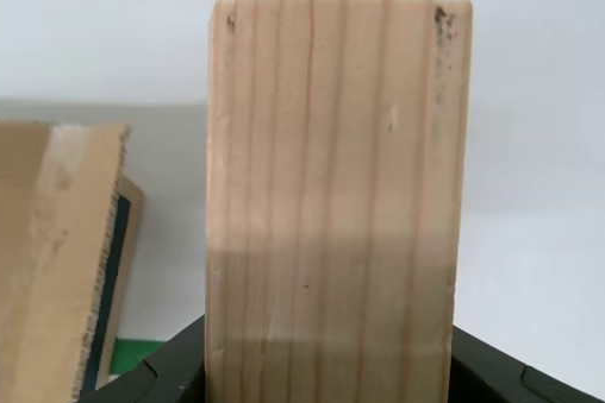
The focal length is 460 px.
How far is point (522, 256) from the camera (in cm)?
31.5
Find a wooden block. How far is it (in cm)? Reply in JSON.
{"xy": [337, 95], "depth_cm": 6.9}
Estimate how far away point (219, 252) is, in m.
0.073
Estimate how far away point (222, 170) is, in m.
0.071
